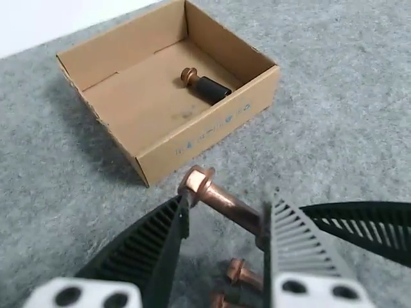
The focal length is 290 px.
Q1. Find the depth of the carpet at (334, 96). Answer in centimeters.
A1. It's about 29.4 cm away.

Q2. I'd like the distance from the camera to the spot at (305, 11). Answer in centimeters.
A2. Roughly 37.0 cm.

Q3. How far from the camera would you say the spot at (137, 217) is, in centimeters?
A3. I'd estimate 23.8 cm.

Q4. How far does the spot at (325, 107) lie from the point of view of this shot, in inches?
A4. 11.3 in.

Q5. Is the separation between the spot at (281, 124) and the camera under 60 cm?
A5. Yes

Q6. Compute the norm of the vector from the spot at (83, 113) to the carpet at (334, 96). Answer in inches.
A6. Around 10.1 in, point to point.

